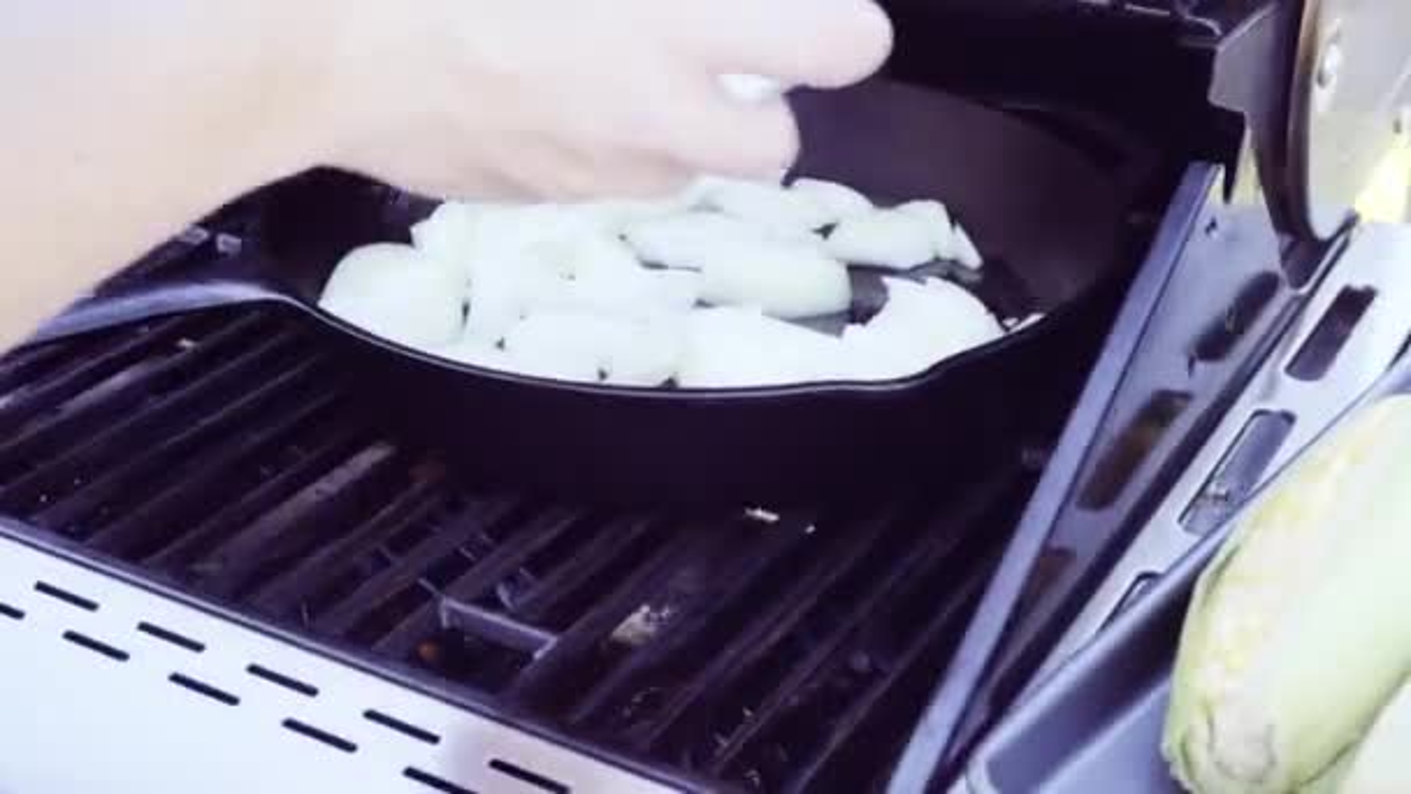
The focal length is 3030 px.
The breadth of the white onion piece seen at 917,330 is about 3 cm.
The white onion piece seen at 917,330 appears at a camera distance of 100 cm.
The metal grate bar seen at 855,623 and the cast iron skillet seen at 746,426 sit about 7 cm from each other.
